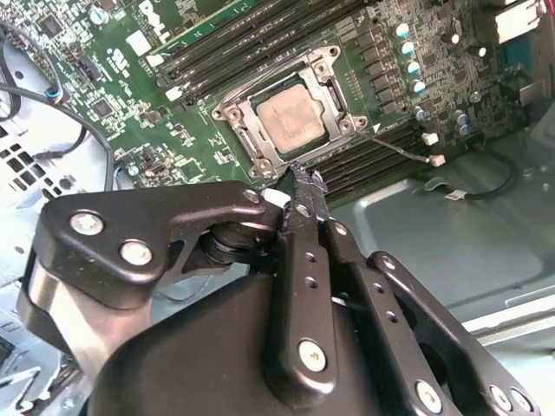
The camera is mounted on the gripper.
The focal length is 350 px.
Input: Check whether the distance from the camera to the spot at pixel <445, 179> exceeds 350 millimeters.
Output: No.
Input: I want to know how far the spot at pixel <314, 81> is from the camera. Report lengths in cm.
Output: 23.8 centimeters.
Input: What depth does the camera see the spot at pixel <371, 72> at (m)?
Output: 0.237 meters.
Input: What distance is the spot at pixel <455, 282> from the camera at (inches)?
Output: 7.8 inches.
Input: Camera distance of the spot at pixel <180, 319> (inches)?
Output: 2.6 inches.
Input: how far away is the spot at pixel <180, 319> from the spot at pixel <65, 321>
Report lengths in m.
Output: 0.024 meters.
